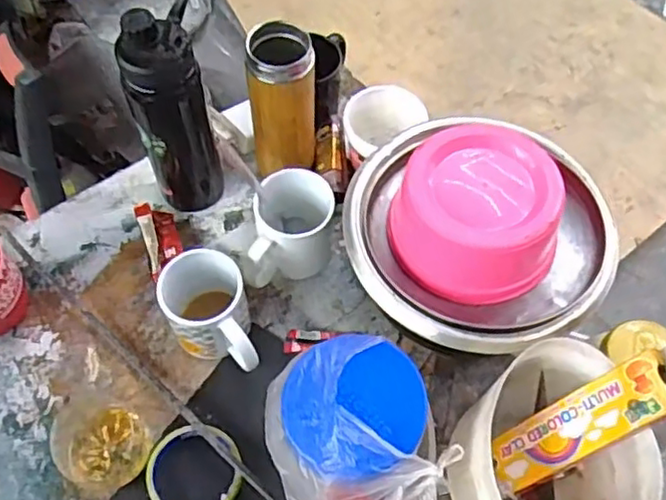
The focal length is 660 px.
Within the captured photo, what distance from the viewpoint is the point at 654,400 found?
19.40 inches

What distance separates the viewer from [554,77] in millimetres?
1867

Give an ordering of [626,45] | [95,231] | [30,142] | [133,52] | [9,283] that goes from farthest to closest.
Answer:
1. [626,45]
2. [30,142]
3. [95,231]
4. [9,283]
5. [133,52]

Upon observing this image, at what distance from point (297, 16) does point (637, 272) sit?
1227mm

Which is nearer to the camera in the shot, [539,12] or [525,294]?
[525,294]

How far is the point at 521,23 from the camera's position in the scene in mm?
2037

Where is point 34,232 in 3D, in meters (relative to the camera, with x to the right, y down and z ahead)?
(-0.344, -0.020, 0.756)

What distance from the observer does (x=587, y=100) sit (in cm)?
182.4

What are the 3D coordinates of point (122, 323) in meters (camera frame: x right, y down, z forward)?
(-0.223, 0.078, 0.697)

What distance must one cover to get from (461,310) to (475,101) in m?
1.326

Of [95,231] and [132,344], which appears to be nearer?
[132,344]

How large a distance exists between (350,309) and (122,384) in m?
0.249

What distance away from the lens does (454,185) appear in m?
0.585

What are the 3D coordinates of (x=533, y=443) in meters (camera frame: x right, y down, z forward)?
(0.171, 0.165, 0.561)

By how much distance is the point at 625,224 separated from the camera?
1621 millimetres

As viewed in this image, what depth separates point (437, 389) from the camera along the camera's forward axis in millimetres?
678

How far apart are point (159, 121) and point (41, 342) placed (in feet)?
0.871

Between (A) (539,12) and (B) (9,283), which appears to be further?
(A) (539,12)

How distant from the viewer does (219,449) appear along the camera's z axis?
615 millimetres

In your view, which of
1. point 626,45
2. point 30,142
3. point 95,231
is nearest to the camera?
point 95,231

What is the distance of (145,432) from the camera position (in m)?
0.629

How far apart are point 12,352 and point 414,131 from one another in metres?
0.477

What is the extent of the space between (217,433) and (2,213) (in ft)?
3.480
